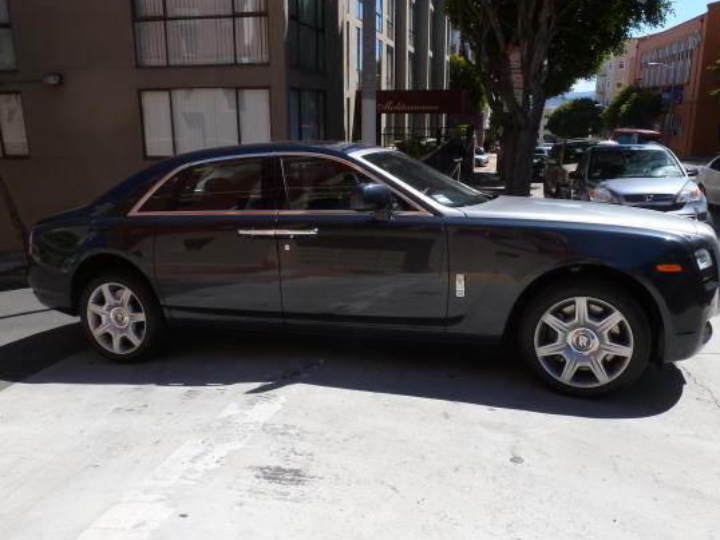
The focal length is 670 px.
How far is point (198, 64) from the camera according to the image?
13.8 metres

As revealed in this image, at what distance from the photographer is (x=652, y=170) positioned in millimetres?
10729

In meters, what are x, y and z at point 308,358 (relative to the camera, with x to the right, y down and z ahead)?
(-0.40, 0.70, 5.18)

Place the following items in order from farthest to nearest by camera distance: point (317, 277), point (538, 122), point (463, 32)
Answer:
1. point (463, 32)
2. point (538, 122)
3. point (317, 277)

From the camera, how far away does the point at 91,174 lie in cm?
1474

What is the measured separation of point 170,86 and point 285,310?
34.7ft

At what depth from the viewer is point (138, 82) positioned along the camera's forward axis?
14.0 metres

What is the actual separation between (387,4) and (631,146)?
22356mm

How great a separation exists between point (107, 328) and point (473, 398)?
2916 mm

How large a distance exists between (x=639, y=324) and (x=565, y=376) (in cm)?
56

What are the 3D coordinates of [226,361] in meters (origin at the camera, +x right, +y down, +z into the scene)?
(-1.05, 0.73, 5.26)

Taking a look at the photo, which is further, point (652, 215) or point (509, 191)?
point (509, 191)

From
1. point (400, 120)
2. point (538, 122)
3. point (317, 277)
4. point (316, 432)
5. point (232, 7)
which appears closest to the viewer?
point (316, 432)

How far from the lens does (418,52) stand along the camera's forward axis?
130 feet

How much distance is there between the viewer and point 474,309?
14.4 ft

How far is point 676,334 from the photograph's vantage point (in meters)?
4.05

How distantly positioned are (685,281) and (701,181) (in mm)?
13901

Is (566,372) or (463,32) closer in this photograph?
(566,372)

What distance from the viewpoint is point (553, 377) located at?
14.0ft

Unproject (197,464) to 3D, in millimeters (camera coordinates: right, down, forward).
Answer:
(-861, 1032, 3509)

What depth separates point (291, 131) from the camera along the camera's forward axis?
46.3 feet

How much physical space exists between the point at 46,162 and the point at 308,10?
22.5ft

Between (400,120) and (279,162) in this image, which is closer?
(279,162)
